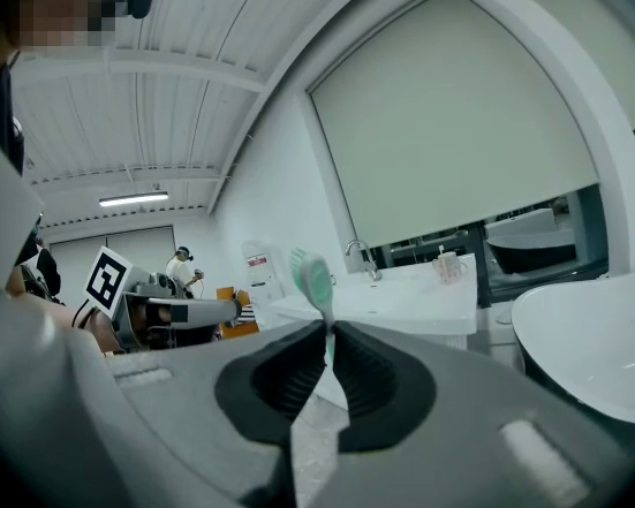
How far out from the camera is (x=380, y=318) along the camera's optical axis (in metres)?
0.50

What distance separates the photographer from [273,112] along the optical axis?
152.4cm

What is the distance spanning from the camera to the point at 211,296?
4.01 metres

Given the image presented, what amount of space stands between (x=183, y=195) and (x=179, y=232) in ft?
3.42

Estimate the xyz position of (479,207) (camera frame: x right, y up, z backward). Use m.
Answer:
(0.852, 0.223, -0.685)

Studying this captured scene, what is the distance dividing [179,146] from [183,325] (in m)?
2.98

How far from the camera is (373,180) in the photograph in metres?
1.11

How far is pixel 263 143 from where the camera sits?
1778 millimetres

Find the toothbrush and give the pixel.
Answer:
(312, 273)

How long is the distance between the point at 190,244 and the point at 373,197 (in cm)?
452.0

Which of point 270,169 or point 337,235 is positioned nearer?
point 337,235

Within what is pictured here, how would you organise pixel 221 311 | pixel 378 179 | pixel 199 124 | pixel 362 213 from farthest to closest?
1. pixel 199 124
2. pixel 362 213
3. pixel 378 179
4. pixel 221 311

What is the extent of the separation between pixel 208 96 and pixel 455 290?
2.60m

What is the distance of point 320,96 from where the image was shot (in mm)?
1245

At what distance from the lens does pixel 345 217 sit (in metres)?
1.32

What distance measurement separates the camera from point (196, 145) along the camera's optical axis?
6.545 ft

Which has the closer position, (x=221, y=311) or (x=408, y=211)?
(x=221, y=311)

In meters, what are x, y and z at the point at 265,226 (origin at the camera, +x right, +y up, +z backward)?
(-0.624, 0.325, -2.035)
